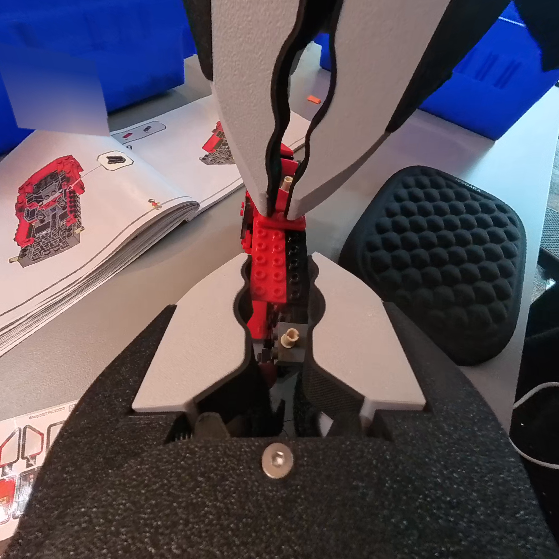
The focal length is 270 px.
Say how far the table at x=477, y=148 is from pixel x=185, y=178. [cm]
34.8 centimeters
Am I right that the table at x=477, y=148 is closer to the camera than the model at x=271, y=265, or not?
No.
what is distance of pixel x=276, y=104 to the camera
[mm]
Its depth is about 88 millimeters.
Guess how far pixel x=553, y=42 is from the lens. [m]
The camera is 0.159 meters from pixel x=553, y=42.
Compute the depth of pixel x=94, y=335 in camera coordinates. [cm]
The depth is 15.5 centimeters.
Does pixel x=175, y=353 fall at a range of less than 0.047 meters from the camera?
No.
